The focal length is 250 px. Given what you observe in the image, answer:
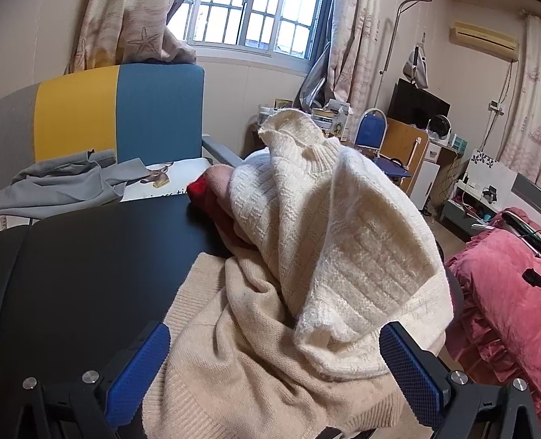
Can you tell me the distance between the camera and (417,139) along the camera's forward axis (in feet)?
5.592

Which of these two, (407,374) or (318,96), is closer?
(407,374)

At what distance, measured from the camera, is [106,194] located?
0.664 meters

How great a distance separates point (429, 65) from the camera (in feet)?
5.807

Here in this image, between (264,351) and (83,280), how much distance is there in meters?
0.310

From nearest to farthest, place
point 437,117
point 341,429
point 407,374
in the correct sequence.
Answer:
1. point 407,374
2. point 341,429
3. point 437,117

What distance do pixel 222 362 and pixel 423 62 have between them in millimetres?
1962

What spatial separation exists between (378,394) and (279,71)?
1.586m

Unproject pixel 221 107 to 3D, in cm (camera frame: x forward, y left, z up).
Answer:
(129.3, 27.0, 63.1)

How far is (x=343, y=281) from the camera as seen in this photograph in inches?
9.21

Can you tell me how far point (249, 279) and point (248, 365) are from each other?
0.121 m

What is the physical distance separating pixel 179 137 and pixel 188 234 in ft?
2.282

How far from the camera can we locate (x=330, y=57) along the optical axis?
1292 millimetres

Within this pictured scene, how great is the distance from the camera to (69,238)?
388 millimetres

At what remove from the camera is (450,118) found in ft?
6.433

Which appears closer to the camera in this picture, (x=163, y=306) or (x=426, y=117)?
(x=163, y=306)

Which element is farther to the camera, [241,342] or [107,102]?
[107,102]

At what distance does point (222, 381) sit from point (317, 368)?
99 mm

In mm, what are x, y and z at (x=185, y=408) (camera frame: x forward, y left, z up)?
(187, 86, -184)

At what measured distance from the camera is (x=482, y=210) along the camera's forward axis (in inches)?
68.30

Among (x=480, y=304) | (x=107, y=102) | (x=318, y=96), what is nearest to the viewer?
(x=480, y=304)

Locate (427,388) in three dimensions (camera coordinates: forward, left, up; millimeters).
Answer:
(55, -51, -53)

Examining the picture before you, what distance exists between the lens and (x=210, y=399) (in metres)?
0.201
